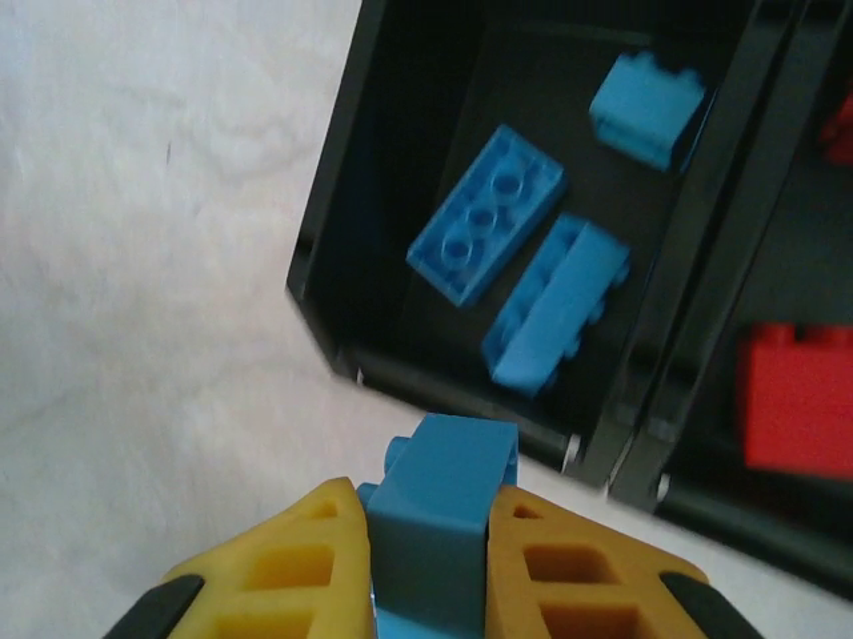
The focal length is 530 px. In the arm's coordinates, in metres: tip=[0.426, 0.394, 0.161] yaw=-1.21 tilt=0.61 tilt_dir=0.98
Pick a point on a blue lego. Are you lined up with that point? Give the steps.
Blue lego: pixel (557, 296)
Where the gripper would land if it went straight down: (428, 518)
Error right in the picture ≈ 0.008 m
Error up in the picture ≈ 0.046 m
Picture right, in the arm's axes = (cos(yaw), sin(yaw)) = (cos(-1.21), sin(-1.21)) = (0.353, -0.936)
Picture up, in the arm's axes = (-sin(yaw), cos(yaw)) = (0.936, 0.353)
Move = error right × picture right + error up × picture up = 0.008 × (0.353, -0.936) + 0.046 × (0.936, 0.353) = (0.046, 0.009) m
Target = tip + move = (0.426, 0.394) + (0.046, 0.009) = (0.472, 0.403) m
Distance to move = √(0.046² + 0.009²) = 0.047 m
Lined up (within 0.02 m)? 0.047 ≥ 0.02, so no
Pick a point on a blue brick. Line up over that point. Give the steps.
Blue brick: pixel (513, 183)
Where the gripper would land if it went straight down: (428, 518)
Error right in the picture ≈ -0.010 m, after correcting for the viewing angle (in raw pixels, the point is right of the landing spot)
Error up in the picture ≈ 0.092 m
Picture right, in the arm's axes = (cos(yaw), sin(yaw)) = (cos(-1.21), sin(-1.21)) = (0.353, -0.936)
Picture up, in the arm's axes = (-sin(yaw), cos(yaw)) = (0.936, 0.353)
Move = error right × picture right + error up × picture up = -0.010 × (0.353, -0.936) + 0.092 × (0.936, 0.353) = (0.083, 0.042) m
Target = tip + move = (0.426, 0.394) + (0.083, 0.042) = (0.509, 0.436) m
Distance to move = √(0.083² + 0.042²) = 0.093 m
Lined up already (within 0.02 m)? 0.093 ≥ 0.02, so no
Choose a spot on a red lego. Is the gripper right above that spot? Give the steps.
Red lego: pixel (795, 386)
Where the gripper would land if it went straight down: (428, 518)
Error right in the picture ≈ 0.078 m
Error up in the picture ≈ 0.015 m
Picture right, in the arm's axes = (cos(yaw), sin(yaw)) = (cos(-1.21), sin(-1.21)) = (0.353, -0.936)
Picture up, in the arm's axes = (-sin(yaw), cos(yaw)) = (0.936, 0.353)
Move = error right × picture right + error up × picture up = 0.078 × (0.353, -0.936) + 0.015 × (0.936, 0.353) = (0.042, -0.068) m
Target = tip + move = (0.426, 0.394) + (0.042, -0.068) = (0.468, 0.326) m
Distance to move = √(0.042² + (-0.068)²) = 0.080 m
Lined up (within 0.02 m)? 0.080 ≥ 0.02, so no
